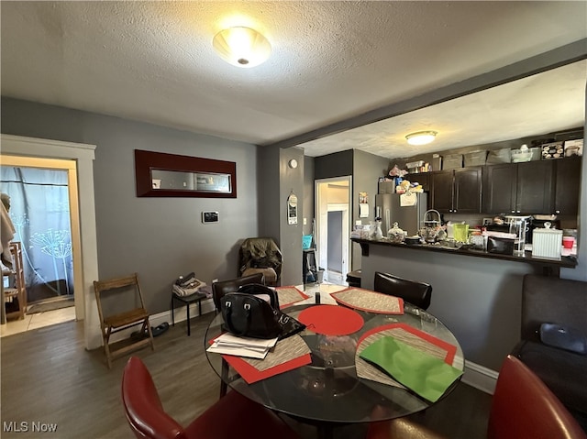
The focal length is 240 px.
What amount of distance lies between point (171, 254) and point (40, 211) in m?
2.36

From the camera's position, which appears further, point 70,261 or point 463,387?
point 70,261

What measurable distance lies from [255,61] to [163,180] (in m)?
2.06

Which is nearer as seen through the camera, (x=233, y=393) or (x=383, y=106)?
(x=233, y=393)

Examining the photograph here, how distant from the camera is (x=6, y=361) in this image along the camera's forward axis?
2264 millimetres

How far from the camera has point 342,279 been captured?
489cm

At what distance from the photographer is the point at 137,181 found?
2.72 metres

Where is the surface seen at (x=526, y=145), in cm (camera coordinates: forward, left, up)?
(360, -345, 110)

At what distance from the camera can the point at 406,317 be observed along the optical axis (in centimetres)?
156

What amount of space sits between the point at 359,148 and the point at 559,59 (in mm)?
2749

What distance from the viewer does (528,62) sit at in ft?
5.24

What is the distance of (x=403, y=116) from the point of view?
2691mm

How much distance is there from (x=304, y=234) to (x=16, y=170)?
4393mm

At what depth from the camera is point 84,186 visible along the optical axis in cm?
240

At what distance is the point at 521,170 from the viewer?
3516 millimetres

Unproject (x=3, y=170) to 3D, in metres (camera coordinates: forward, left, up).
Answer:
(3.34, 3.98, 0.68)

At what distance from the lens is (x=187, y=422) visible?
164 centimetres

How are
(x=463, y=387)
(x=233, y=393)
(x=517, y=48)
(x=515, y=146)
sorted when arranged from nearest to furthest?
(x=233, y=393), (x=517, y=48), (x=463, y=387), (x=515, y=146)

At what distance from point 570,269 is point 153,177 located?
3.74 meters

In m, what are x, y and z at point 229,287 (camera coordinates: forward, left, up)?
(2.06, 0.54, -0.57)

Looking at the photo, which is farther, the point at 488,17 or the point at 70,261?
the point at 70,261

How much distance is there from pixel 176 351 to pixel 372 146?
152 inches

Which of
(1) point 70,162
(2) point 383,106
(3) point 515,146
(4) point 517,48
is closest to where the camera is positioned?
(4) point 517,48
